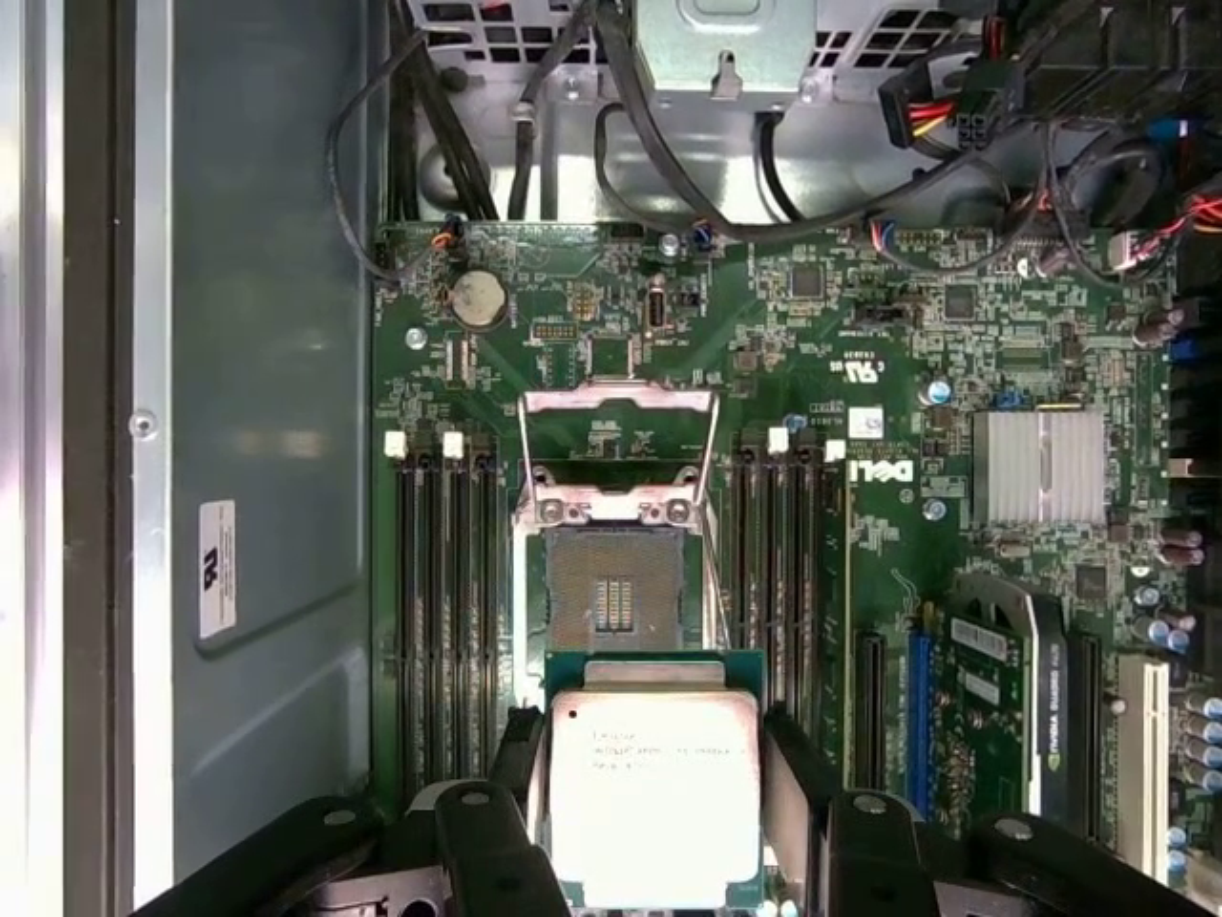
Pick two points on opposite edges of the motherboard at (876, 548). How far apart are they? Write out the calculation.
Physical size ≈ 30.7 cm
Edges: (374, 523), (1192, 565)
Size in pixels = √((1192 - 374)² + (565 - 523)²) = 819 px
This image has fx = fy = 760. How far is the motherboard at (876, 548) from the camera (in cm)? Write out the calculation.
Distance from the camera = focal length × physical size / size in pixels = 760 × 30.7 / 819 = 28.5 cm
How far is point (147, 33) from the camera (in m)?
0.132
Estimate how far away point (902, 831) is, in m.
0.099
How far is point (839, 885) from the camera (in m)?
0.088
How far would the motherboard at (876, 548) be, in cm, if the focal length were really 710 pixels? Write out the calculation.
Distance from the camera = focal length × physical size / size in pixels = 710 × 30.7 / 819 = 26.6 cm
